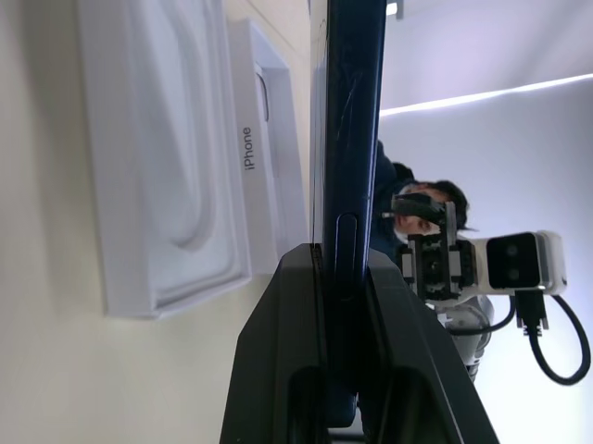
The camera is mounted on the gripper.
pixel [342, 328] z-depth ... 7 centimetres
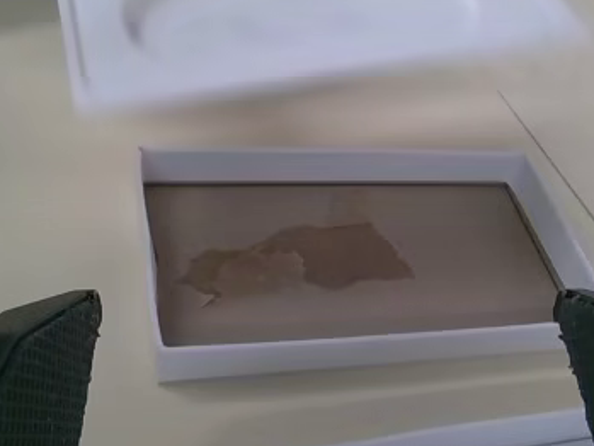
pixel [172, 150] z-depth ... 28 centimetres
